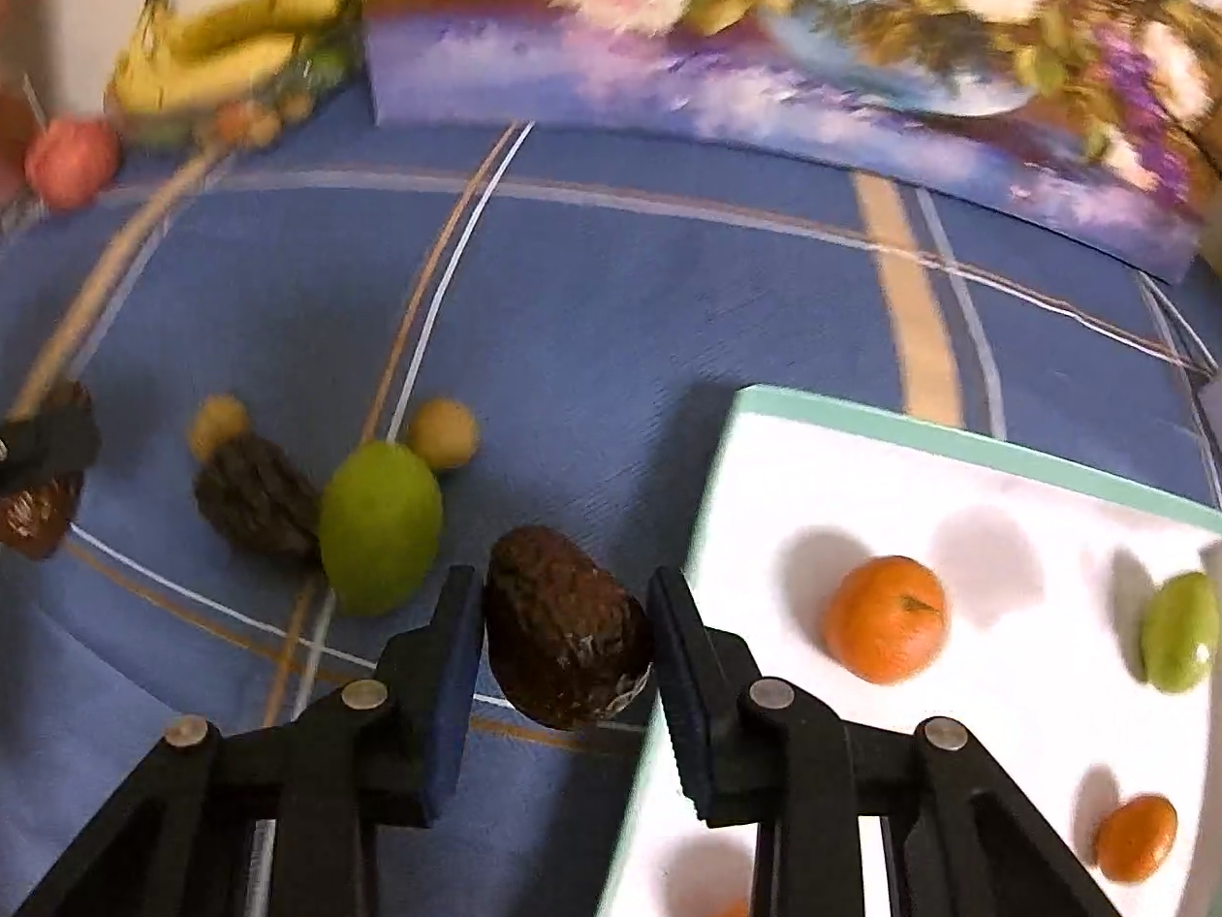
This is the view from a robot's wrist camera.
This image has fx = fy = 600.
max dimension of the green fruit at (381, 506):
2.0in.
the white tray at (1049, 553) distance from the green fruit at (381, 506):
9.5in.
